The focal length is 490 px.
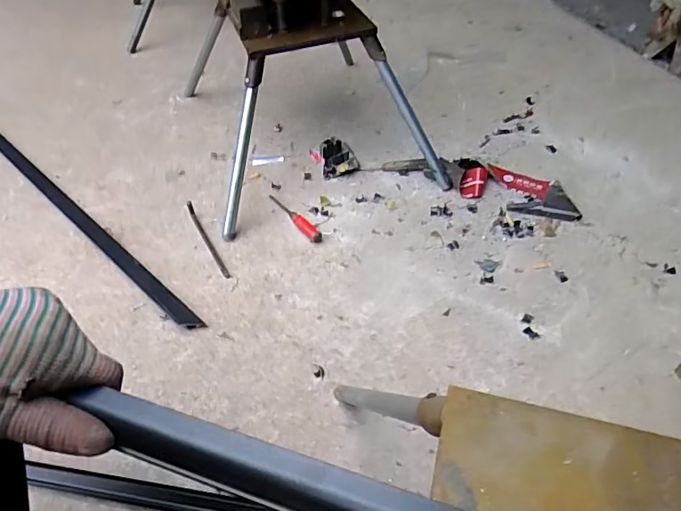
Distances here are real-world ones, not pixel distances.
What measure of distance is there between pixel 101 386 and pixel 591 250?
3.110 ft

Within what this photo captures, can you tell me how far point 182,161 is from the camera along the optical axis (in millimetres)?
1222

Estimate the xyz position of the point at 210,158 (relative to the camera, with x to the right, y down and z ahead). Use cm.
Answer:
(-31.4, -23.6, 119.4)

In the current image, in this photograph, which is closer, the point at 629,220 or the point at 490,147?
the point at 629,220

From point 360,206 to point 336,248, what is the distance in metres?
0.14

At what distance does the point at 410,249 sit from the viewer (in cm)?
102.0

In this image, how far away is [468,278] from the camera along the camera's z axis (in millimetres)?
957

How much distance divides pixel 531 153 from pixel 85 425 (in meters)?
1.18

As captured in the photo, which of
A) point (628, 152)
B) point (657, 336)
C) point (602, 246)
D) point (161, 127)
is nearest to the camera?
point (657, 336)

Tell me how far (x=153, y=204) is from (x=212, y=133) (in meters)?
0.38

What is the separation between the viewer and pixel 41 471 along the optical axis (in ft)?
2.32

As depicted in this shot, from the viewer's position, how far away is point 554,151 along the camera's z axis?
1.21 meters

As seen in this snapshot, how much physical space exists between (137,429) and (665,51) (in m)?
1.84

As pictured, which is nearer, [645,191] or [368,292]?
[368,292]

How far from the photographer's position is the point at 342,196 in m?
1.13

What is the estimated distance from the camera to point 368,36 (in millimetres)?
1038

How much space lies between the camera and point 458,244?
1.02 metres

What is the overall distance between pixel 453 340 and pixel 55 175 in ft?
3.46

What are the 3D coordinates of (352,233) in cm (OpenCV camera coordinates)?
(2.7, -4.7, 105.5)

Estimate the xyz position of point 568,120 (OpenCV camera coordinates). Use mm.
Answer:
(589, -349, 1283)

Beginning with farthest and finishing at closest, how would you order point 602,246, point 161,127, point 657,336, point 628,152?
point 161,127 > point 628,152 > point 602,246 > point 657,336

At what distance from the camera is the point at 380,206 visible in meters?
1.12

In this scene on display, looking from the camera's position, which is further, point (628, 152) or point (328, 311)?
point (628, 152)
